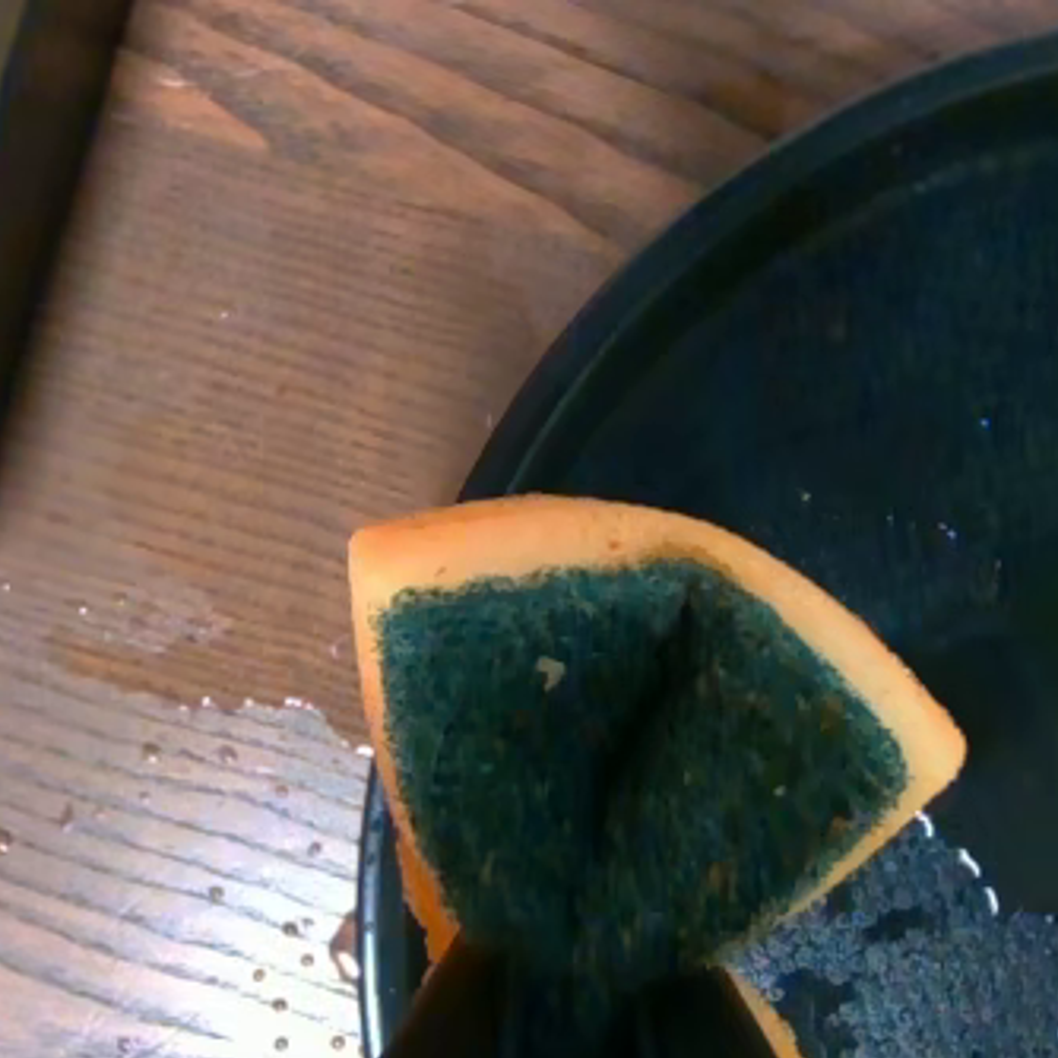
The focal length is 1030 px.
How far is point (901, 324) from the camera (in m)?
0.22
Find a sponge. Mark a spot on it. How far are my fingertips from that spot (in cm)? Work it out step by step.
Where the fingertips would meet: pixel (564, 936), depth: about 9.5 cm
Sponge: pixel (669, 742), depth: about 8.2 cm
Forward = object depth - fingertip depth = 8.2 - 9.5 = -1.3 cm
Right of the fingertips: about 0.9 cm
Down from the fingertips: about -2.0 cm
Distance = sqrt(forward^2 + right^2 + down^2) = sqrt((-1.3)^2 + 0.9^2 + (-2.0)^2) = 2.5 cm
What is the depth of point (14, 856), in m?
0.21
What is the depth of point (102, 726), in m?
0.21
